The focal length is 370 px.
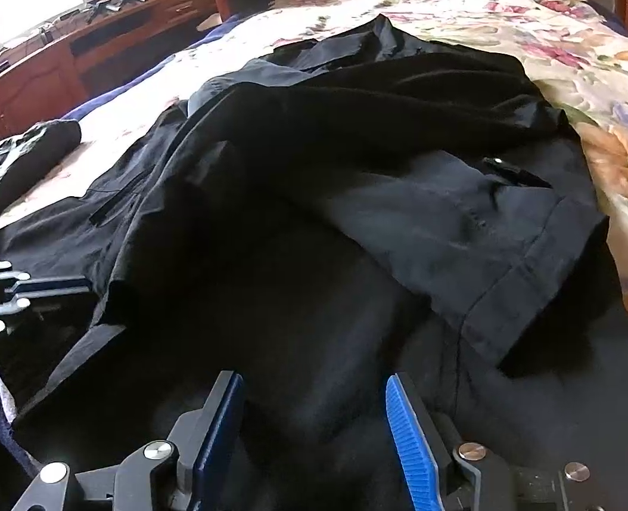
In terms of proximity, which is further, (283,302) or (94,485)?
(283,302)

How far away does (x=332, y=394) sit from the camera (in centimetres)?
12.8

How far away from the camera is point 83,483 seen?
61mm

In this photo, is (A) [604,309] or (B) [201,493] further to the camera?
(A) [604,309]

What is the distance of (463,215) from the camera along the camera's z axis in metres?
0.17

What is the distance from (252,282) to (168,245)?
4.2 centimetres

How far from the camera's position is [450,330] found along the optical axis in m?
0.14

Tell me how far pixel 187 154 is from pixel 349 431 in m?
0.14

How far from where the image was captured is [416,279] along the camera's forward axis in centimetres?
15.6

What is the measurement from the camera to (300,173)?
0.673 feet

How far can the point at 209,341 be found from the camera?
0.489ft

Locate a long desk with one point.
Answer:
[19, 79]

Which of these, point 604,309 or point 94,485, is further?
point 604,309

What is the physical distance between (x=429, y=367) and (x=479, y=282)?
0.133 feet

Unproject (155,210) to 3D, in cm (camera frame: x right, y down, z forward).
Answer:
(-6.9, -2.1, 15.3)

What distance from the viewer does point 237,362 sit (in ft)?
0.46

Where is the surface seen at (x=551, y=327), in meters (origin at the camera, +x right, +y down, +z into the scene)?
(0.103, 0.029, 0.138)

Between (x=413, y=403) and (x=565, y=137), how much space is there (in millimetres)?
265
